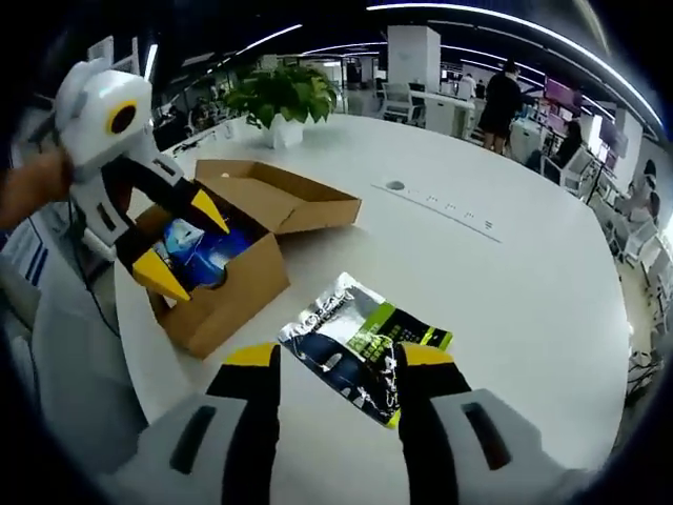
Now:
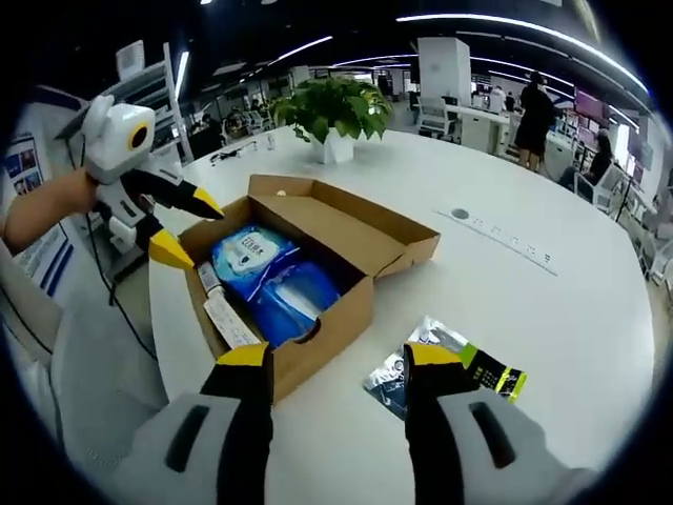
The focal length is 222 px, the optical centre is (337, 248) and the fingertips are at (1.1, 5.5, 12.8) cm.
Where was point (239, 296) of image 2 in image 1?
[180, 263]
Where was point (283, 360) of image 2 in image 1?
[197, 304]
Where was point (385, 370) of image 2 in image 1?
[298, 324]
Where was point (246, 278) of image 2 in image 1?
[186, 248]
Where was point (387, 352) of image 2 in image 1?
[300, 308]
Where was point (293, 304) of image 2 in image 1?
[217, 263]
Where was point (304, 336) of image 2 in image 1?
[215, 283]
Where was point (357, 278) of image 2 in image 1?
[262, 235]
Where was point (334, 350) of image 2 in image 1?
[253, 310]
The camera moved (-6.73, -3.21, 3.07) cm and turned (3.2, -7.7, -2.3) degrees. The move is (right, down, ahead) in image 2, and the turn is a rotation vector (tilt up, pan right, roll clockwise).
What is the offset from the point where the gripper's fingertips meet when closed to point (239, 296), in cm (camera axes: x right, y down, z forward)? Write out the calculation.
Same point in image 1: (180, 263)
Lens distortion: too large to triangulate
Depth by eye: about 25.8 cm
Right of the camera: about -12.4 cm
Down from the camera: about 6.0 cm
Offset = (right, down, depth) - fingertips = (-12.4, 6.0, 25.8) - (1.1, 5.5, 12.8) = (-13.5, 0.5, 13.0) cm
Would the fingertips close on that exact spot? no
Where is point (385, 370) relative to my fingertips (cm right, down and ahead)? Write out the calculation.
Same point in image 1: (298, 324)
Lens distortion: too large to triangulate
Depth by eye: about 20.9 cm
Right of the camera: about 5.2 cm
Down from the camera: about 13.1 cm
Offset = (right, down, depth) - fingertips = (5.2, 13.1, 20.9) - (1.1, 5.5, 12.8) = (4.1, 7.6, 8.1) cm
Would the fingertips close on that exact spot? no
